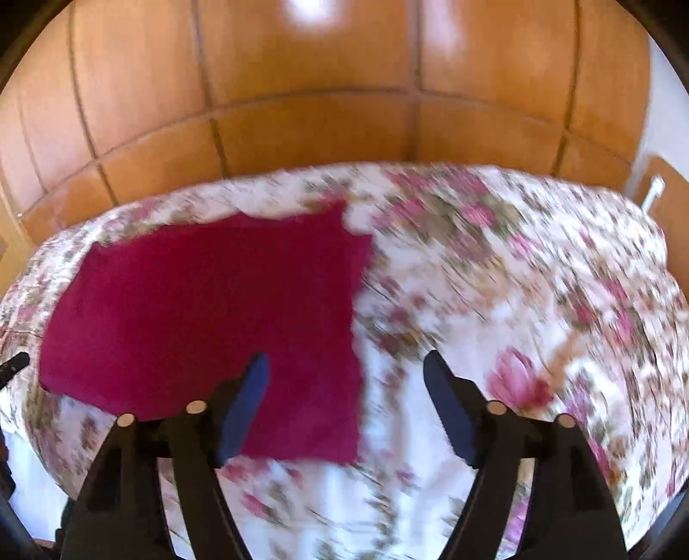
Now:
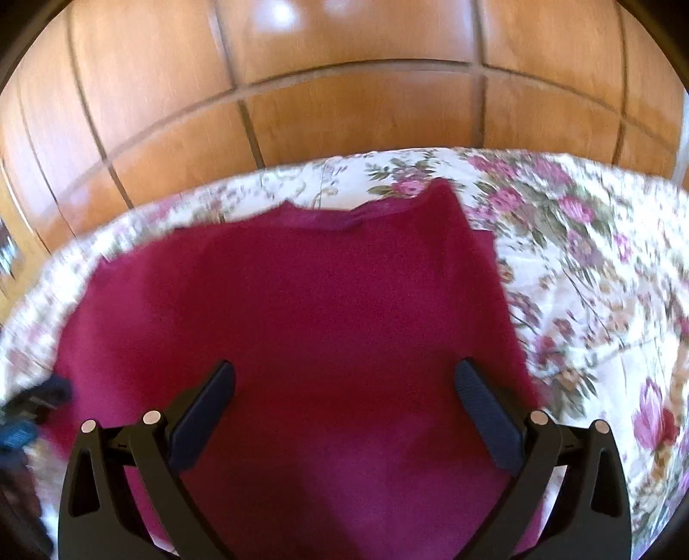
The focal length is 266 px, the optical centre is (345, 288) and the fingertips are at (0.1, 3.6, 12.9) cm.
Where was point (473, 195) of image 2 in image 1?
[379, 206]
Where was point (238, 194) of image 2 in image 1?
[206, 201]
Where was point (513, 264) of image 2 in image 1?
[392, 257]
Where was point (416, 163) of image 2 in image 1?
[342, 179]
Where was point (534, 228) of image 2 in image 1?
[424, 231]
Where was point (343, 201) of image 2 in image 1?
[278, 211]
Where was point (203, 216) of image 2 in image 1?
[179, 217]
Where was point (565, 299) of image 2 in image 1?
[430, 282]
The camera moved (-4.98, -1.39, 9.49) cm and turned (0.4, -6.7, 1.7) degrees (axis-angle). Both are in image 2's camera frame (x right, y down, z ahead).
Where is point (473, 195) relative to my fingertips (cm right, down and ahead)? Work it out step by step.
Same point in image 1: (379, 206)
Lens distortion: too large to triangulate
Estimated depth ≈ 24.0 cm
Right of the camera ≈ 13.3 cm
Down from the camera ≈ -9.6 cm
Offset = (right, down, depth) - fingertips = (13.3, -9.6, 24.0) - (0.1, 3.6, 12.9) = (13.2, -13.2, 11.1) cm
Between the fingers? no
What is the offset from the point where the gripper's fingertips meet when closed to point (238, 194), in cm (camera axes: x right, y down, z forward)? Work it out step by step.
Same point in image 1: (206, 201)
Lens distortion: too large to triangulate
Estimated depth ≈ 30.2 cm
Right of the camera ≈ -13.5 cm
Down from the camera ≈ -11.8 cm
Offset = (right, down, depth) - fingertips = (-13.5, -11.8, 30.2) - (0.1, 3.6, 12.9) = (-13.6, -15.4, 17.3) cm
Between the fingers? no
